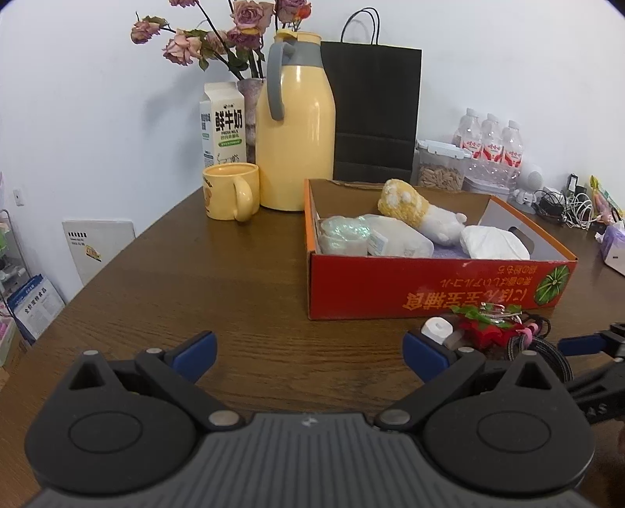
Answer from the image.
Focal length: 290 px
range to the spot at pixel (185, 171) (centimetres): 73
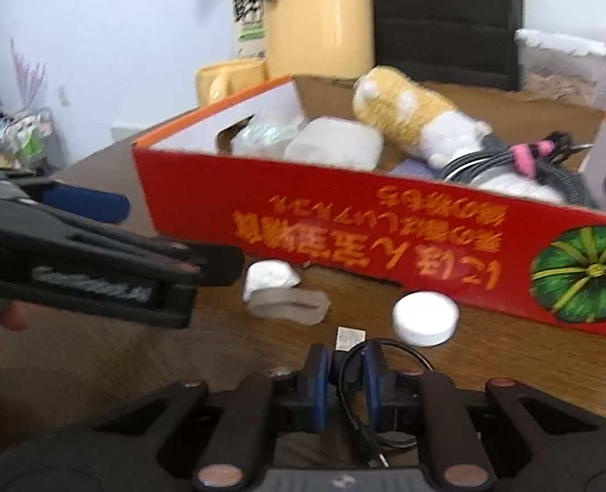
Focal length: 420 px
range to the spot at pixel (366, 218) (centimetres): 21
